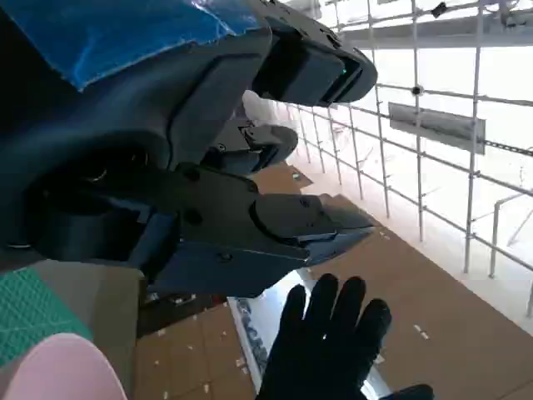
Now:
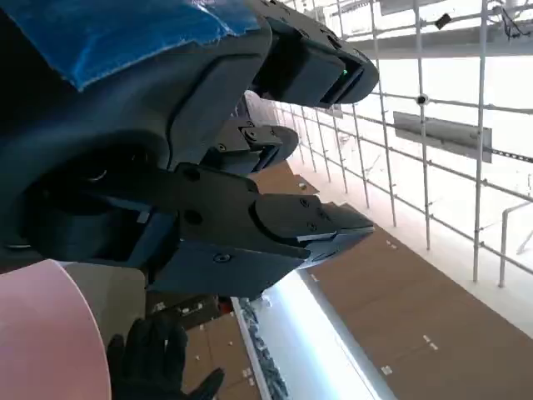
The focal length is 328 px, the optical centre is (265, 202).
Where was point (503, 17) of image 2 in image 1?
[500, 6]
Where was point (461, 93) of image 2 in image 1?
[456, 84]
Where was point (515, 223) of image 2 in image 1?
[506, 215]
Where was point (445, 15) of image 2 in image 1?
[442, 4]
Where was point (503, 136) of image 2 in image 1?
[497, 127]
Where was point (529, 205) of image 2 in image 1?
[521, 196]
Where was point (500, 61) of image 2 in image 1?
[497, 52]
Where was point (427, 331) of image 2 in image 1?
[419, 320]
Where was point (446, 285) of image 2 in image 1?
[438, 275]
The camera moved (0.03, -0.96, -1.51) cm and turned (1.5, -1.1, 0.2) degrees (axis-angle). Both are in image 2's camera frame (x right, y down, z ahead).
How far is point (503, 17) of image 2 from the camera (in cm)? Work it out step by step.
In image 1: (500, 6)
Lens distortion: small
With the camera's turn undone = (500, 6) rotated by (-1.5, 1.1, -0.2) degrees = (505, 14)
Shift in y = 14 - 17 = -3 px, too small to triangulate
Estimated depth ≈ 216.7 cm
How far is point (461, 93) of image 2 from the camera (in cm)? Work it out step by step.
In image 1: (456, 84)
Lens distortion: small
With the camera's turn undone = (456, 84) rotated by (-1.5, 1.1, -0.2) degrees = (462, 92)
Shift in x = 462 - 461 = 1 px, too small to triangulate
Estimated depth ≈ 268.8 cm
